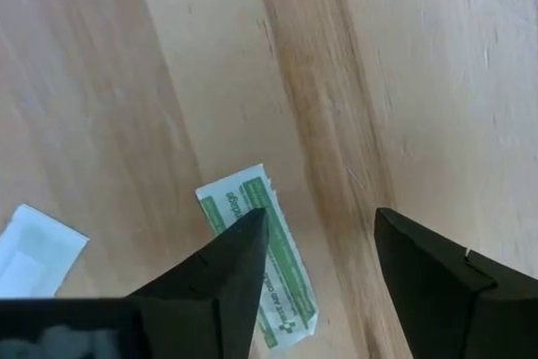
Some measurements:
Q: In which direction and by how much should the end effector translate sideways to align with the pale packet at pixel <21, 250>? No need to be exact.
A: 93 millimeters to the left
Q: Relative to the gripper's current aim, how far over and up or down is the green-striped strip at pixel <285, 268>? No need to be exact.
A: 14 millimeters to the left / 13 millimeters down
